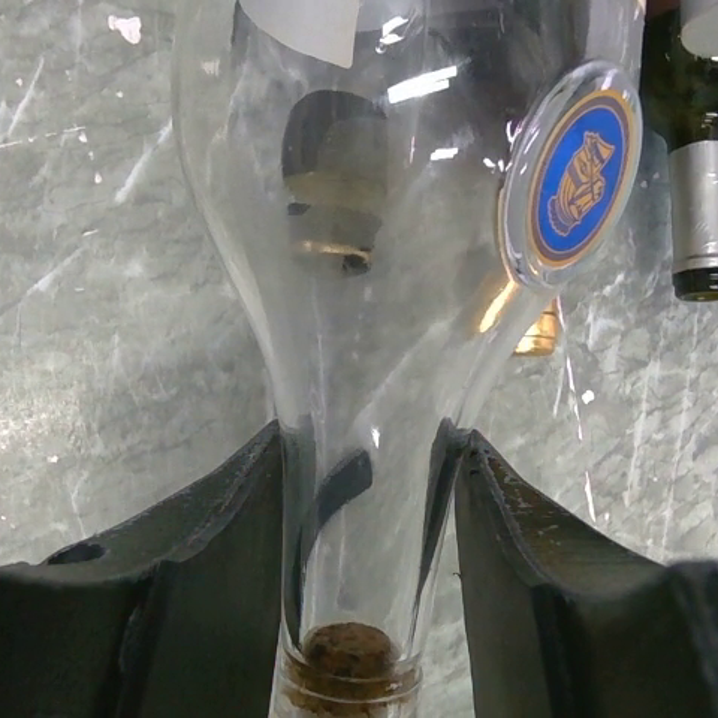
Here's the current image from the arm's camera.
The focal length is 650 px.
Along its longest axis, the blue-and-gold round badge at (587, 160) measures 3.0 centimetres.
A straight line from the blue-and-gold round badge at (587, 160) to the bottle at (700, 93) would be 22.3 centimetres long.
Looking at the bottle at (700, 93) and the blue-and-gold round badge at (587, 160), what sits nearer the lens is the blue-and-gold round badge.
